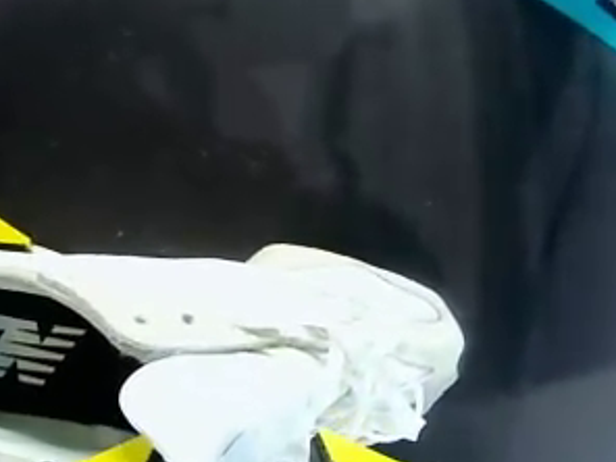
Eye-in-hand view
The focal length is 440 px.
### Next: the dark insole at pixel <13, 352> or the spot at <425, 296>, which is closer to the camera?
The dark insole at pixel <13, 352>

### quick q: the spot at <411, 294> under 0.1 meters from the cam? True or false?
False

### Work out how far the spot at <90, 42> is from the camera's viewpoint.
21 centimeters

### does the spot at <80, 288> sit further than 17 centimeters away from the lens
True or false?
False

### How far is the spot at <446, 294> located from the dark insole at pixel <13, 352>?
25 centimeters

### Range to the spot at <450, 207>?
28 centimeters

